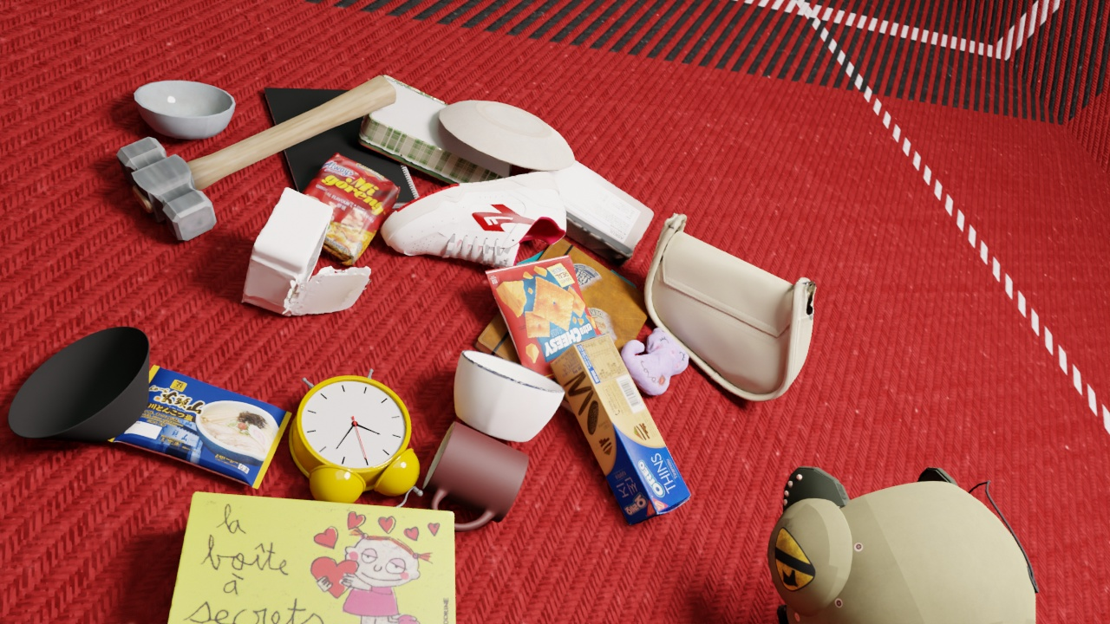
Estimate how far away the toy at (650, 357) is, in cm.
100.5
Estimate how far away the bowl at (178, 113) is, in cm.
92.9
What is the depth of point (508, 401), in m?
0.805
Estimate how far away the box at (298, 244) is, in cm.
84.2
